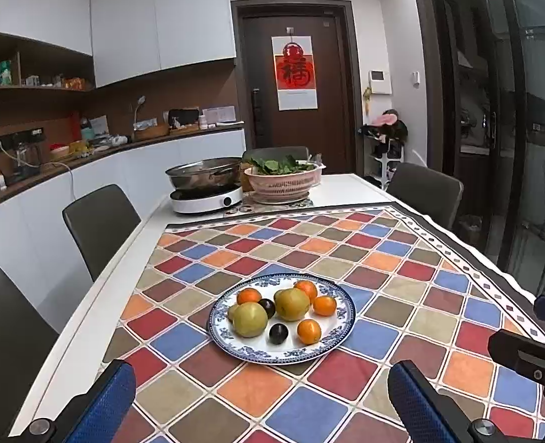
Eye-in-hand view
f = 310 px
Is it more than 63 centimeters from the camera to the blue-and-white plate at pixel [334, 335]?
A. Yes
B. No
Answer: B. No
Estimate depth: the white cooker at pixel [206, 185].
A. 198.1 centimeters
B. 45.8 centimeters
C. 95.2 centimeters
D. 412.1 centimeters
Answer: C. 95.2 centimeters
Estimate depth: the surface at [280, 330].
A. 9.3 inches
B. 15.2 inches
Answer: B. 15.2 inches
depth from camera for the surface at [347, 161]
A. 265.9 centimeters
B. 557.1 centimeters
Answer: A. 265.9 centimeters
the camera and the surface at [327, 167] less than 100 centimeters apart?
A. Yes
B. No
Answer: B. No
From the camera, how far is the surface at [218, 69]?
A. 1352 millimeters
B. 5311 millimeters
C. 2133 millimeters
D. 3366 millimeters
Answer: C. 2133 millimeters
